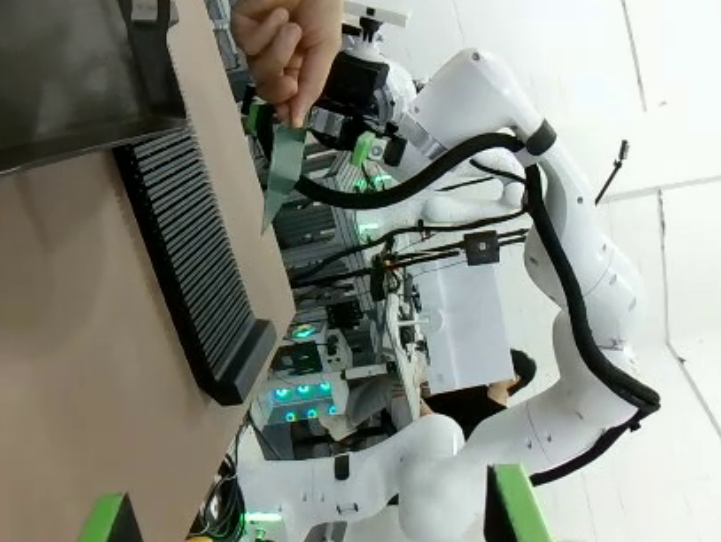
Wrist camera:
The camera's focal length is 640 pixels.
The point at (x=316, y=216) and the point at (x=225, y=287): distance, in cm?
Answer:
approximately 194cm
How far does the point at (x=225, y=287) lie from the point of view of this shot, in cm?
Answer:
approximately 81cm
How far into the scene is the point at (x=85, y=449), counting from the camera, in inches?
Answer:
approximately 19in
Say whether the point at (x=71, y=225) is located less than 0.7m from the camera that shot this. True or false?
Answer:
true
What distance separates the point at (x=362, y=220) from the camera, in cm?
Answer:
approximately 269cm
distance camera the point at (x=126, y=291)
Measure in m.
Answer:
approximately 0.61m
